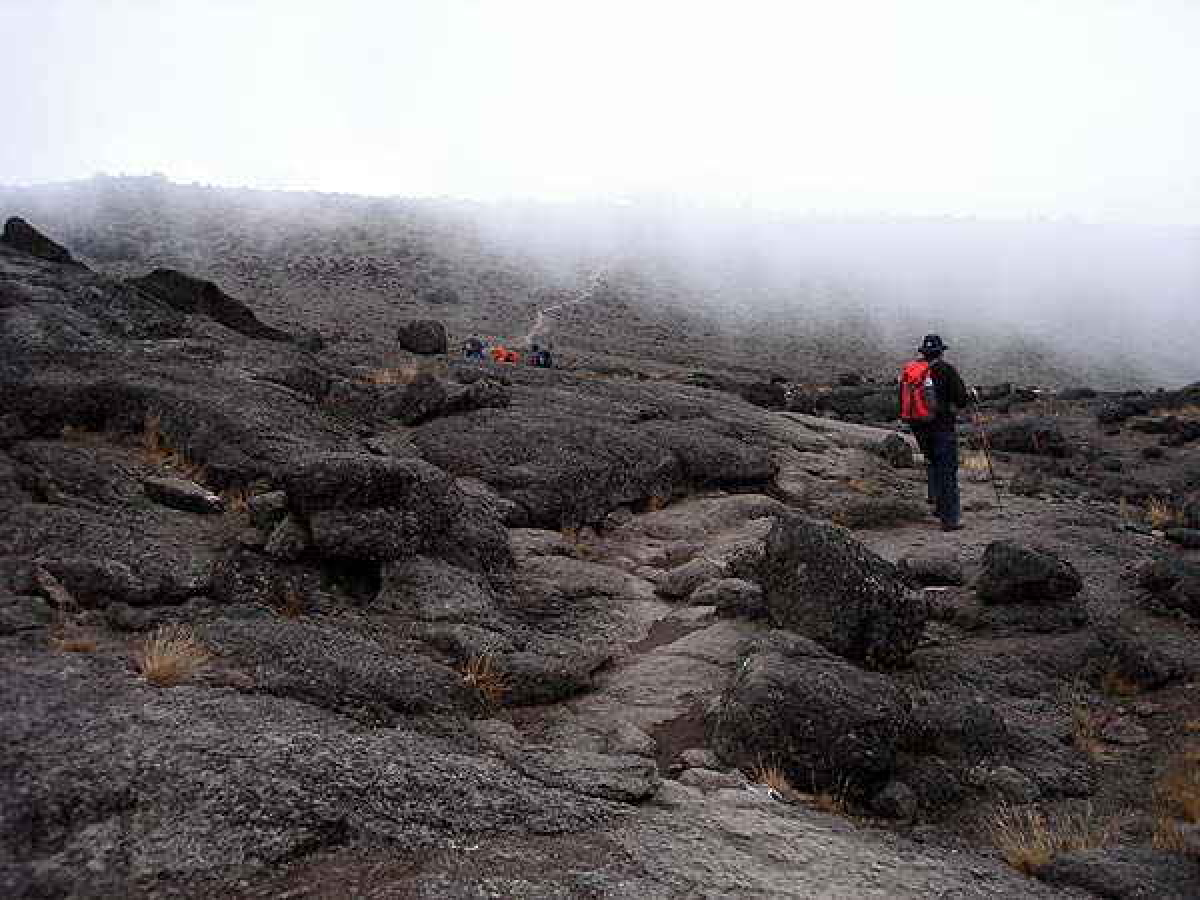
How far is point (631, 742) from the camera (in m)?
6.02
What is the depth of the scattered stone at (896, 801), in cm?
577.1
